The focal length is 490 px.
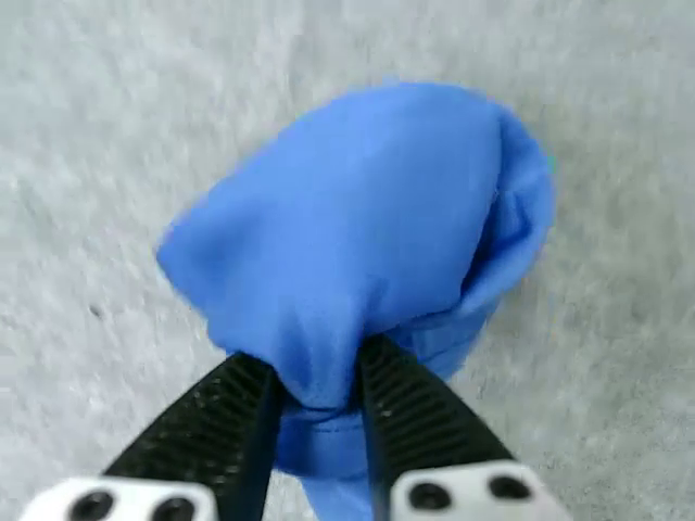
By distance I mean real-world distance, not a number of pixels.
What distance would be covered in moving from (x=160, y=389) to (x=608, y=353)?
25.7 cm

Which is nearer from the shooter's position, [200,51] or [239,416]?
[239,416]

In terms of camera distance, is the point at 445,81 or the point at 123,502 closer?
the point at 123,502

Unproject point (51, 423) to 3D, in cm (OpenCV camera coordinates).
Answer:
(-16.7, 10.1, 29.3)

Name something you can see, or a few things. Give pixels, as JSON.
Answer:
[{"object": "bunched blue shirt", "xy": [358, 240]}]

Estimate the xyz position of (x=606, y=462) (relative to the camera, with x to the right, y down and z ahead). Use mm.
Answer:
(154, 118, 279)

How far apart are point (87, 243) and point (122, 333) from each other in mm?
58

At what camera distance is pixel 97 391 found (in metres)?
0.291

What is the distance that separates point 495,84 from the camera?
0.282 meters

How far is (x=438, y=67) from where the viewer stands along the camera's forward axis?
28.4cm

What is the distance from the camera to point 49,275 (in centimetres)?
29.7

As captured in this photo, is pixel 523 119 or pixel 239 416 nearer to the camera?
pixel 239 416

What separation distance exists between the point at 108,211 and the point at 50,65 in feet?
0.310

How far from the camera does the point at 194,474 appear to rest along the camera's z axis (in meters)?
0.080

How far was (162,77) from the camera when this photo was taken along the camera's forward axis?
293mm

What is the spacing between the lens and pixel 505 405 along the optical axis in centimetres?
28.3

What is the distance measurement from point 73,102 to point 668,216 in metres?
0.350

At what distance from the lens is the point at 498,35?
28.2 cm
